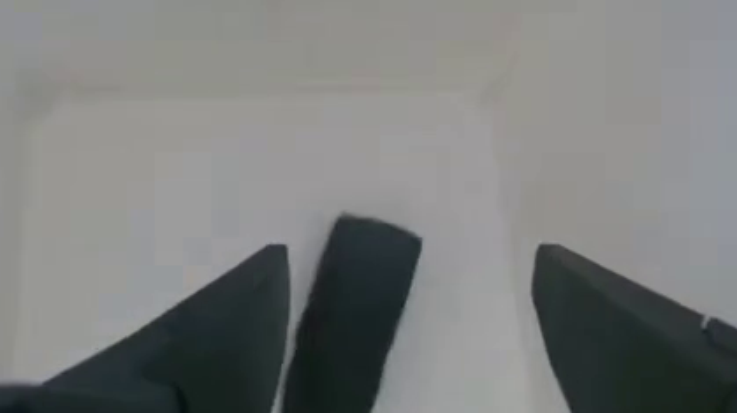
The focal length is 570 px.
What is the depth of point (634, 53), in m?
0.21
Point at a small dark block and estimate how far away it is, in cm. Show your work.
Position in the image: (352, 324)
Edge pixels: (302, 313), (393, 341)
Size in the image = √((393 - 302)² + (341 - 313)²) = 95 px
Physical size ≈ 4.4 cm
Distance from the camera = focal length · physical size / size in the image = 570 · 4.4 / 95 = 26.4 cm
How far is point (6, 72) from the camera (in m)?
0.27
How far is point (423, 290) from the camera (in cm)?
29.8
